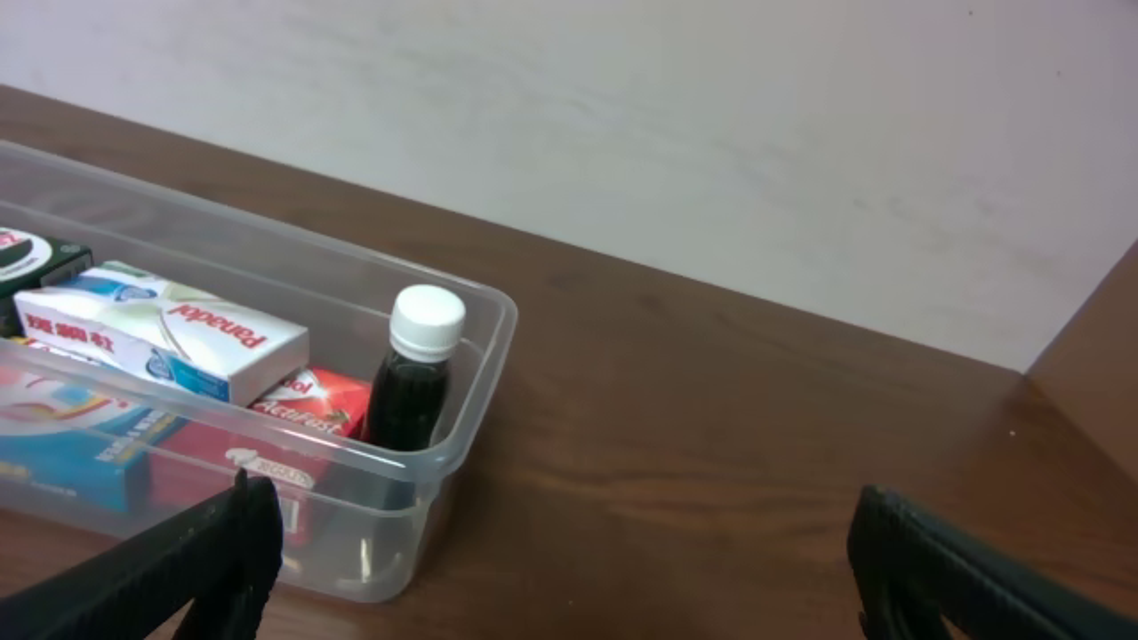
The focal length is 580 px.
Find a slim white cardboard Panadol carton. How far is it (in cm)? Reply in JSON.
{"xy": [128, 319], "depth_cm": 25.8}
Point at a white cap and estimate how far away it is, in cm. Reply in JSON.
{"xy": [429, 313], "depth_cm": 23.5}
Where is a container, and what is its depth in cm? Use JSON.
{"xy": [271, 265], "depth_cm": 29.9}
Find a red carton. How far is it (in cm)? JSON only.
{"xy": [317, 400], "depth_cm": 27.9}
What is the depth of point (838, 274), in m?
0.609
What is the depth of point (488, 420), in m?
0.361
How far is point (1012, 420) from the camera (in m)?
0.552
